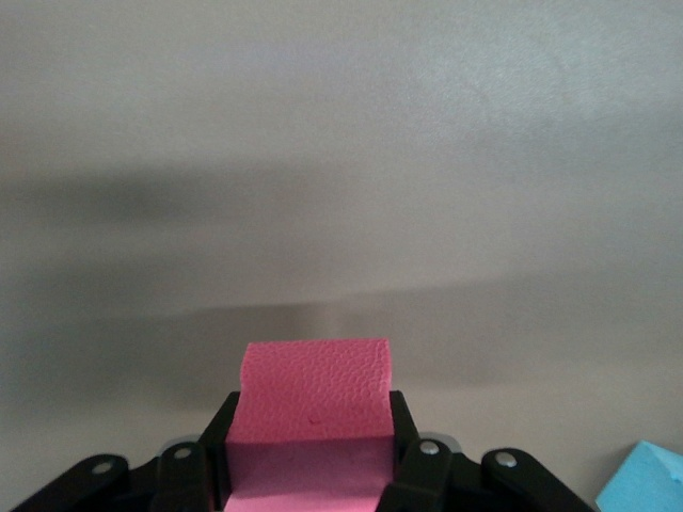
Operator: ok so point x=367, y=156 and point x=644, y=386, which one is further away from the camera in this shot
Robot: Point x=644, y=386
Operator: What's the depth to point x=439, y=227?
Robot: 23.4 cm
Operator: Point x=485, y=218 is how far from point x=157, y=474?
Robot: 19.5 cm
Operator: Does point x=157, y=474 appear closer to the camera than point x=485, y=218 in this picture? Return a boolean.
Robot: True
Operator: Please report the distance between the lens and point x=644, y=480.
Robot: 26.4 cm
